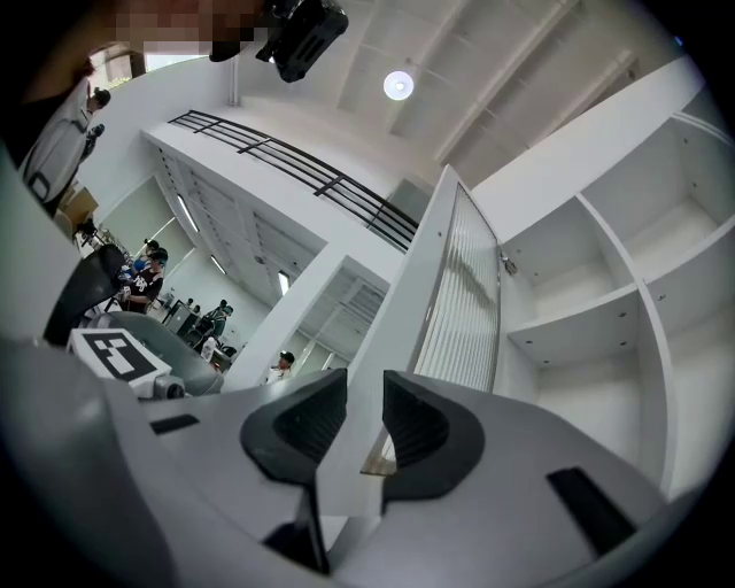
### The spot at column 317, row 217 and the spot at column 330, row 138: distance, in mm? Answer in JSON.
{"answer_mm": 2517}

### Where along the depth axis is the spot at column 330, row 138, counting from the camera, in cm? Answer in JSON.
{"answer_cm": 276.7}

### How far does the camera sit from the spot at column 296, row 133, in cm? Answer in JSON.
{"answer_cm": 261.2}

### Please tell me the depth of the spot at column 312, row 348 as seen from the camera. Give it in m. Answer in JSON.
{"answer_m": 5.789}

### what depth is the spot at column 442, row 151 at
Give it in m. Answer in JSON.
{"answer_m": 3.116}

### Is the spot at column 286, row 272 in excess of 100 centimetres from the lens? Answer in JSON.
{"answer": true}

